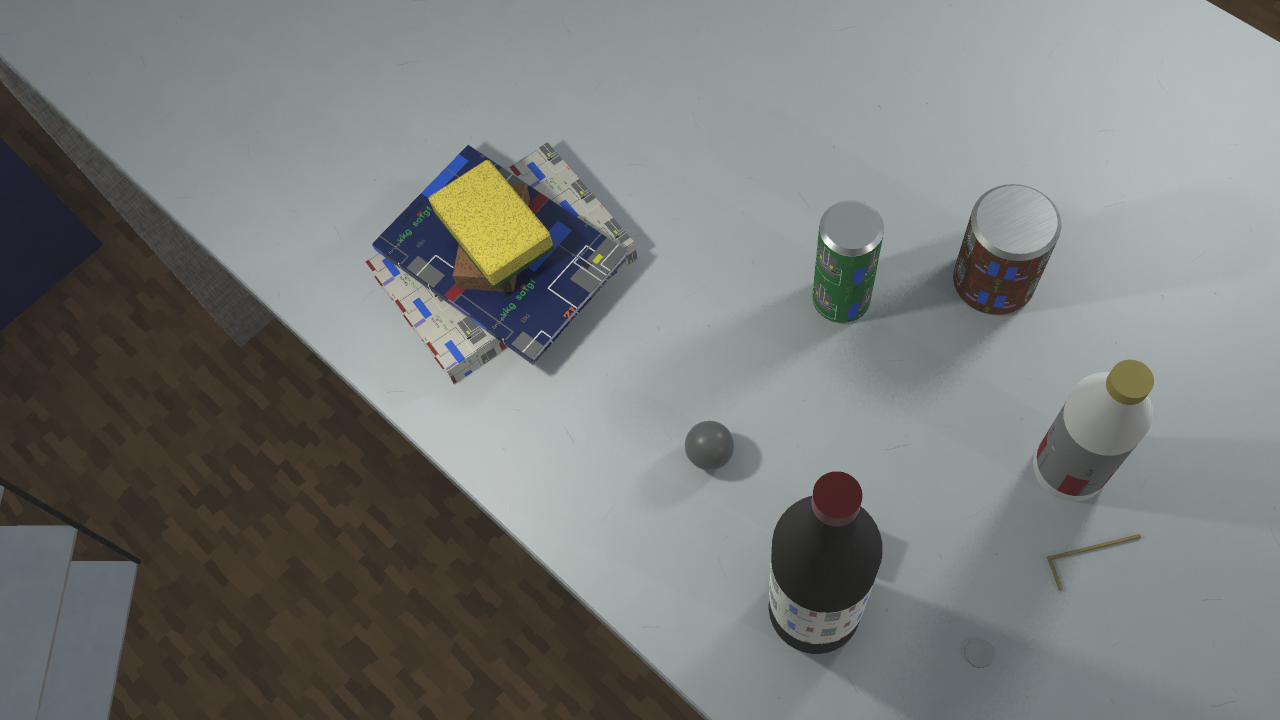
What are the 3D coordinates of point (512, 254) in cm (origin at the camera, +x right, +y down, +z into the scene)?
(-11.1, -9.2, 107.3)

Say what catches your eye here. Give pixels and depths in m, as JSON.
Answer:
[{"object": "bottle", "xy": [1095, 431], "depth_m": 0.921}, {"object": "hex key", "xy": [1084, 550], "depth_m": 1.023}]

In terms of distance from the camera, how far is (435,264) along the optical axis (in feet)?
3.740

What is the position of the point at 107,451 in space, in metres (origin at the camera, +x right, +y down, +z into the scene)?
(-0.907, 0.156, 2.107)

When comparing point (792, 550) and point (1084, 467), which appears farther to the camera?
point (1084, 467)

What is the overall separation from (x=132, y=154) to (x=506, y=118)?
38.9cm

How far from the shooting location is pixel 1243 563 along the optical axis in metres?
1.011

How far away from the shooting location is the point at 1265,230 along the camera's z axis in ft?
3.715

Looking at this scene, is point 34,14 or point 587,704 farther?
point 587,704

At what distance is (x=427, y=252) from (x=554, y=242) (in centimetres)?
11.9

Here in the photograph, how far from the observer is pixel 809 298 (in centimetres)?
114.2

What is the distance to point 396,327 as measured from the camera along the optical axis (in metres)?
1.165

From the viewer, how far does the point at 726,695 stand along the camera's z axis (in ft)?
3.285

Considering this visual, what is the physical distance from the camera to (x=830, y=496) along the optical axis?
0.751 metres

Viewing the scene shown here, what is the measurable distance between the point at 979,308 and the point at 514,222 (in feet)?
1.389

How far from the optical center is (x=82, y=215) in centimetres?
231.1

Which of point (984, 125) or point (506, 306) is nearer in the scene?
point (506, 306)

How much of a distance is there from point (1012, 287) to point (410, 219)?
0.550 m
